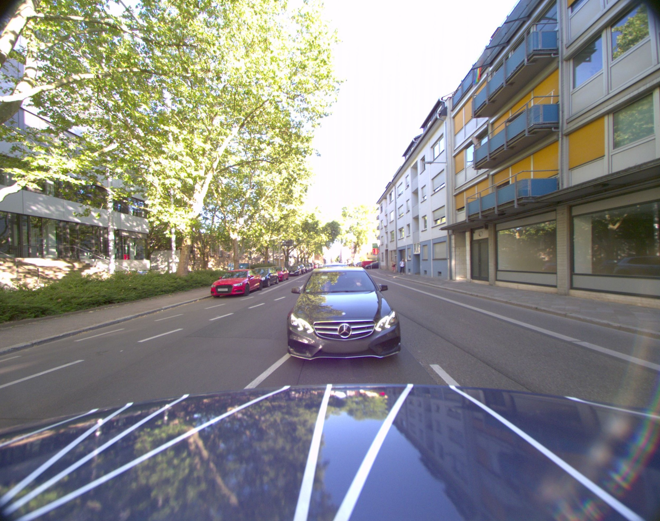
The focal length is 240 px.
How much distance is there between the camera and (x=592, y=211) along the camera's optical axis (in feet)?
26.5

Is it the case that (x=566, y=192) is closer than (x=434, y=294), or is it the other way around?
(x=566, y=192)

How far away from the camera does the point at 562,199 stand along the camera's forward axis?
26.6 feet

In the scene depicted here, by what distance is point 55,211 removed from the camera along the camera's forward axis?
18.7 metres

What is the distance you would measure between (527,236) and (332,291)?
12.3 metres

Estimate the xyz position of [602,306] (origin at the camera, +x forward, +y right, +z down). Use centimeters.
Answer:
(753, 861, 147)

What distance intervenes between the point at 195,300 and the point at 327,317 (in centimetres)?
1070

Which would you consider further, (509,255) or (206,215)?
(206,215)

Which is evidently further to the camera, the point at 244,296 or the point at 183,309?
the point at 244,296

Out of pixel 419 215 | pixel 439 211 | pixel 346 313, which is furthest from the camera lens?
pixel 419 215

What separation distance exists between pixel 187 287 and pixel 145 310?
4.89 m

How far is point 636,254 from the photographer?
12714 mm

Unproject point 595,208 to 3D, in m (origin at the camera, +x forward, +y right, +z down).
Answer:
(7.97, 8.83, -1.71)

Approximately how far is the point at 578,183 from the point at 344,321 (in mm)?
10634

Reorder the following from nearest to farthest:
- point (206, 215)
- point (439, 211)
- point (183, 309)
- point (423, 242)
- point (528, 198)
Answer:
point (528, 198)
point (183, 309)
point (439, 211)
point (423, 242)
point (206, 215)

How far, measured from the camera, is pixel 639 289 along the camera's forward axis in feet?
22.4

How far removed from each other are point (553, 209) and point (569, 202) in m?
0.64

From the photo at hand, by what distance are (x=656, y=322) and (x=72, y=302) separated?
16.9m

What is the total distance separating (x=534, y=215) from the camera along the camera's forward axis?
33.7 ft

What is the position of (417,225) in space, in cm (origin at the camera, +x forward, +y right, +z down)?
(2607, 951, -375)

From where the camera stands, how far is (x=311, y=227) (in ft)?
126

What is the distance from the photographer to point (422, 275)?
919 inches

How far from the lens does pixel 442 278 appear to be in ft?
62.3
